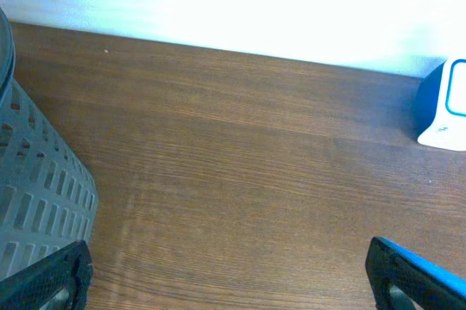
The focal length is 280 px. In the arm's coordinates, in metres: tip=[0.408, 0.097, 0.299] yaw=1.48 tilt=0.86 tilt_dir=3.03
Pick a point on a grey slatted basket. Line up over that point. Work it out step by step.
Grey slatted basket: pixel (26, 195)
Where the gripper would land: (221, 269)
Error right in the picture ≈ -0.158 m
Error up in the picture ≈ 0.051 m
Picture right, in the arm's axes = (cos(yaw), sin(yaw)) = (cos(1.48), sin(1.48)) = (0.091, 0.996)
Picture up, in the arm's axes = (-sin(yaw), cos(yaw)) = (-0.996, 0.091)
Move = error right × picture right + error up × picture up = -0.158 × (0.091, 0.996) + 0.051 × (-0.996, 0.091) = (-0.065, -0.153) m
Goal = tip + move = (0.408, 0.097) + (-0.065, -0.153) = (0.343, -0.056) m
Length of the move = √((-0.065)² + (-0.153)²) = 0.166 m
Lined up before moving (within 0.02 m)? 0.166 ≥ 0.02, so no
